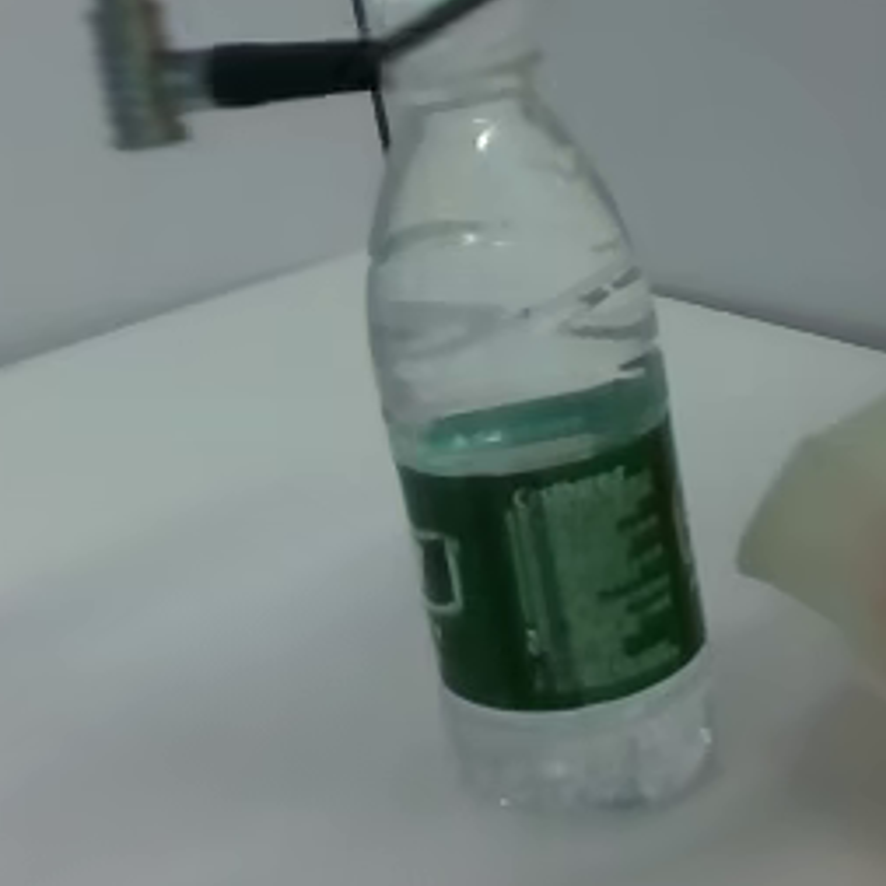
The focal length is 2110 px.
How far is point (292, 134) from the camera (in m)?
0.920
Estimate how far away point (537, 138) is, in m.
0.417
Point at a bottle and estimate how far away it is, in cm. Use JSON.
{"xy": [509, 306], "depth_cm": 41.3}
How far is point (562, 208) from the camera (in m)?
0.415
